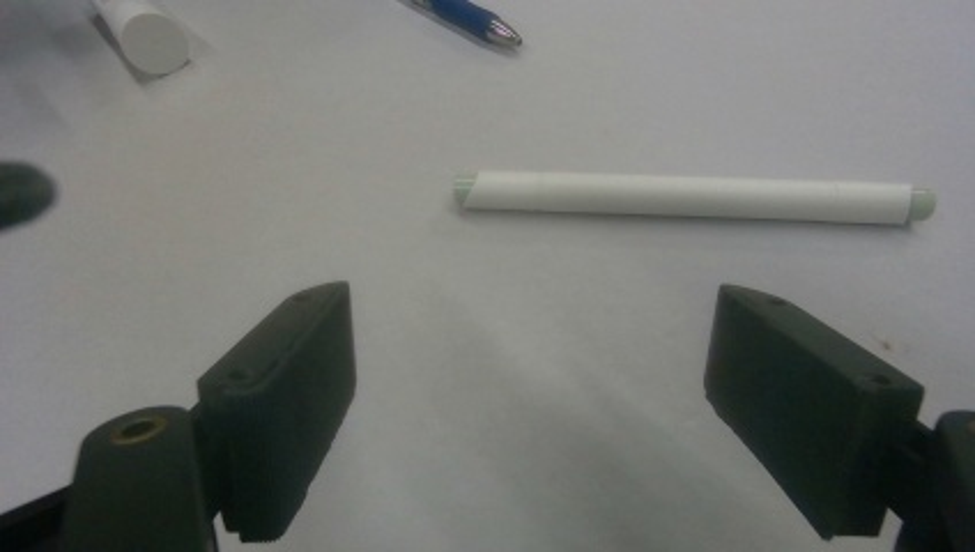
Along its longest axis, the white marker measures 14.6 cm.
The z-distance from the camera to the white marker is 15.6 cm.
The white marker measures 1.2 cm across.
